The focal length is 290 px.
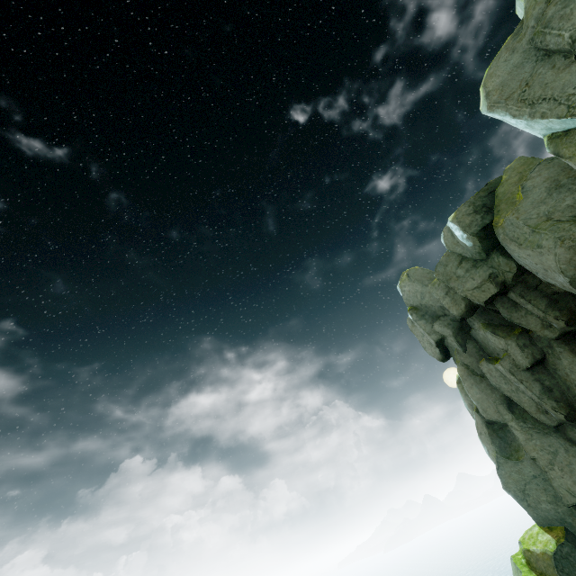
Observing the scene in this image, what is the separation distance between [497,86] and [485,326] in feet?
32.5

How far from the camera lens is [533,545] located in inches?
479

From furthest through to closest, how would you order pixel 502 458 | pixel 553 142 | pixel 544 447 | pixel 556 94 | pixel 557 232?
pixel 502 458
pixel 544 447
pixel 557 232
pixel 553 142
pixel 556 94

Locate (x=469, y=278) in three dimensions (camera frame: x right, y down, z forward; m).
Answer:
(7.96, -0.41, 12.64)

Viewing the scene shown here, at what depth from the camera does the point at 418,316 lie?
57.4 ft

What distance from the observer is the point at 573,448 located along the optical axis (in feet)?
37.1

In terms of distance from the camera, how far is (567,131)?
22.6ft

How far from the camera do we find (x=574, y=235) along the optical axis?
7.77 meters

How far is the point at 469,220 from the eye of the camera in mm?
10977

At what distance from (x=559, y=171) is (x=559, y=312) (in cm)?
487

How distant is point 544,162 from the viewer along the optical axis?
9.39 metres

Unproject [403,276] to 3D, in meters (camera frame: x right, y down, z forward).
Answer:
(7.63, -0.74, 19.00)

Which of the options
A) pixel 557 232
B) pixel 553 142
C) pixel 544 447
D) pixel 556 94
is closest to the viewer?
pixel 556 94

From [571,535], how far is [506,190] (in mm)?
14192

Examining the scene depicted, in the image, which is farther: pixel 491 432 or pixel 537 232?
pixel 491 432

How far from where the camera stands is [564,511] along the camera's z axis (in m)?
11.9

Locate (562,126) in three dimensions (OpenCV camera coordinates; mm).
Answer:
(6553, -3863, 6887)

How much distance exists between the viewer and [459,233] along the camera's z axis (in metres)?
11.4

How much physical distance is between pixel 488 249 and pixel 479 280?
1.65 meters

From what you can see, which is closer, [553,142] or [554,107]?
[554,107]

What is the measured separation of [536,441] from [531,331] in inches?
184

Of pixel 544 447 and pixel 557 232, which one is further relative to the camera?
pixel 544 447

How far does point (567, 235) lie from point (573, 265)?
0.84m
